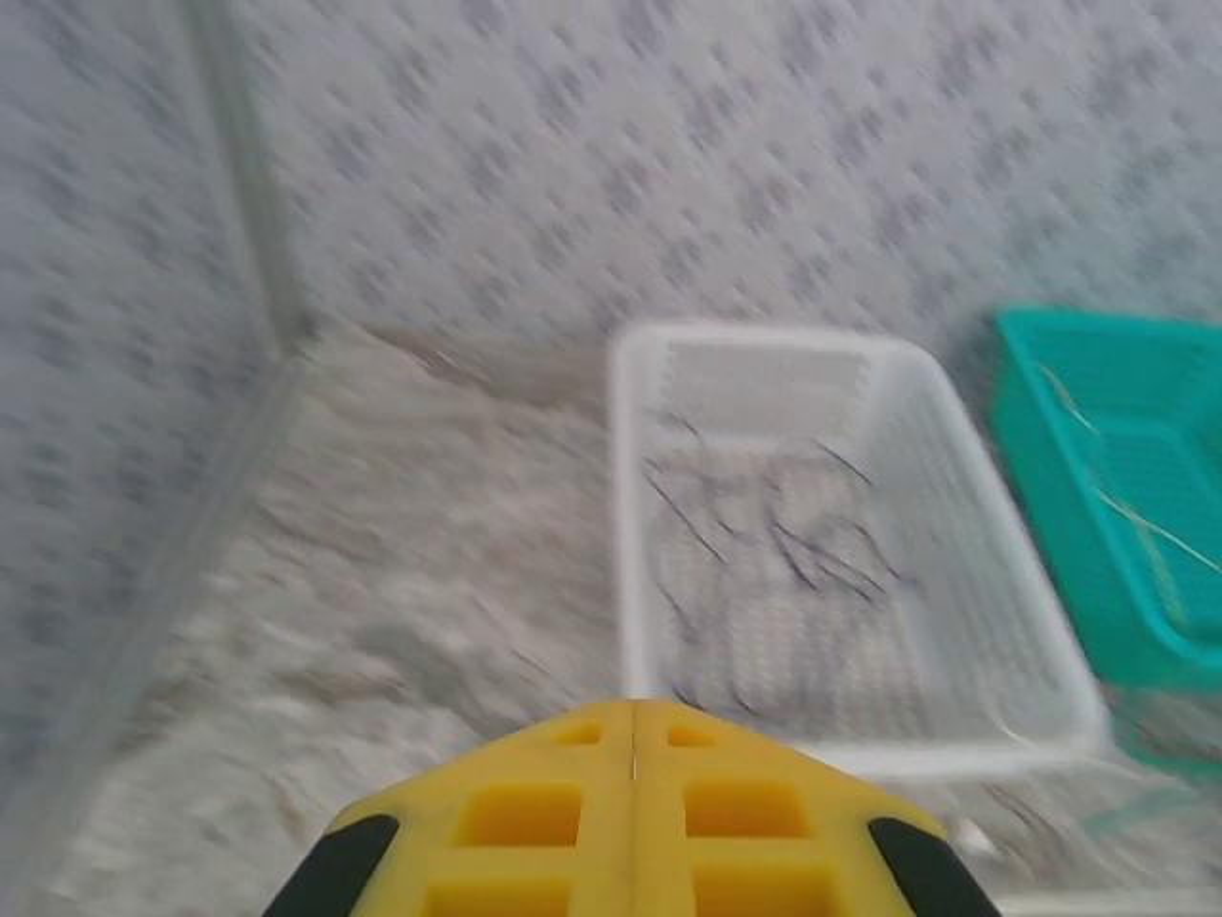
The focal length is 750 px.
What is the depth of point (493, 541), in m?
0.568
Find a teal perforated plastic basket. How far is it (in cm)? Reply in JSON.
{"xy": [1110, 400], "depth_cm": 71.3}
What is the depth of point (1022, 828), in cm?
46.4
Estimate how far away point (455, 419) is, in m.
0.648
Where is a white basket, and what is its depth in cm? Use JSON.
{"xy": [944, 667], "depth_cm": 51.2}
